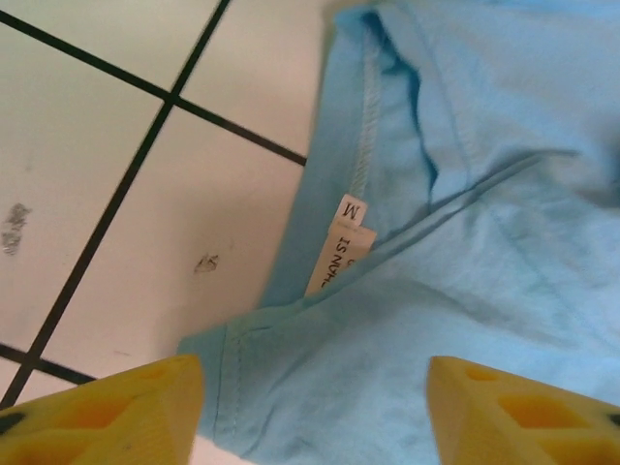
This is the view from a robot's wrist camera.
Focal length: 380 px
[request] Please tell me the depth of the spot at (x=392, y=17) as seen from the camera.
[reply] 161 mm
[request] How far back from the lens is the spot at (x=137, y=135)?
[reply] 135 mm
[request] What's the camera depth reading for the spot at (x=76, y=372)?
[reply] 123 mm
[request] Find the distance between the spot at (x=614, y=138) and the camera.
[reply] 177 mm
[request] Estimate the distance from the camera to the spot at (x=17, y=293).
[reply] 122 mm
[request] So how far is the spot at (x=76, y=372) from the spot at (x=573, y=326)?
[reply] 176 mm
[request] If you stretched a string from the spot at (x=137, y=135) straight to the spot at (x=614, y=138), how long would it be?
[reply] 208 mm
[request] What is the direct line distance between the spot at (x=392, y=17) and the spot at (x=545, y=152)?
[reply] 89 mm
